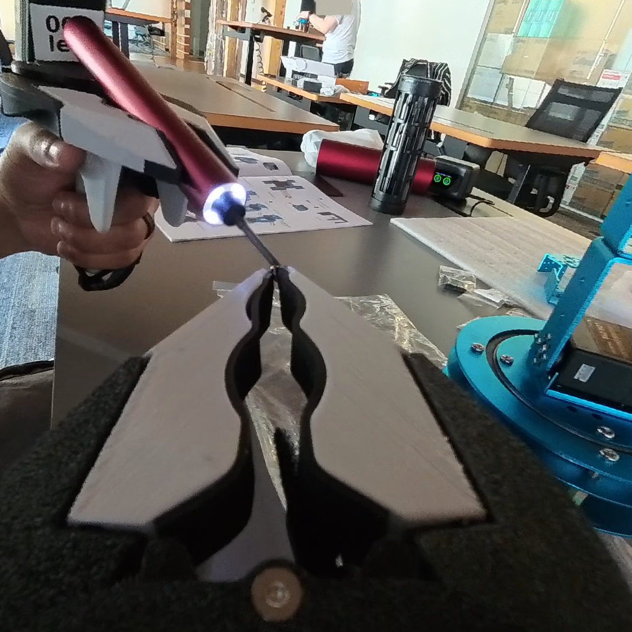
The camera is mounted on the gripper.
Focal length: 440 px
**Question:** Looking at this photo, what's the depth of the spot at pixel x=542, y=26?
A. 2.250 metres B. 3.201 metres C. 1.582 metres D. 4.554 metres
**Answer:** D

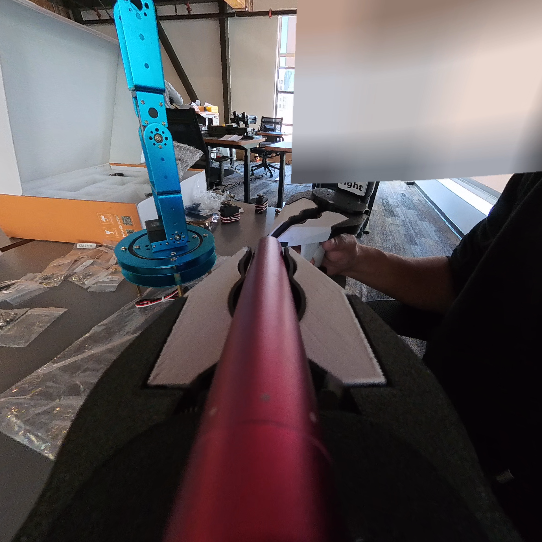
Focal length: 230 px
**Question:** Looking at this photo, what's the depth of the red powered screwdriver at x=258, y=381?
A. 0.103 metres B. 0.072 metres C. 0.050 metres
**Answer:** C

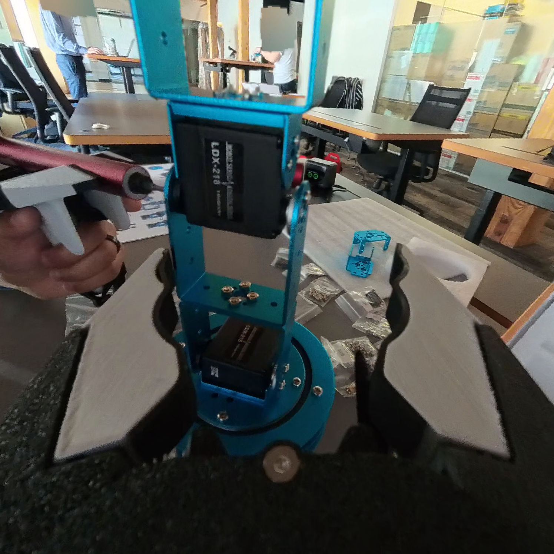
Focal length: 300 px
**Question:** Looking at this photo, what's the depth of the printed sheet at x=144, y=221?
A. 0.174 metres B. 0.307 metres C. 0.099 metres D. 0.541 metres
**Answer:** D

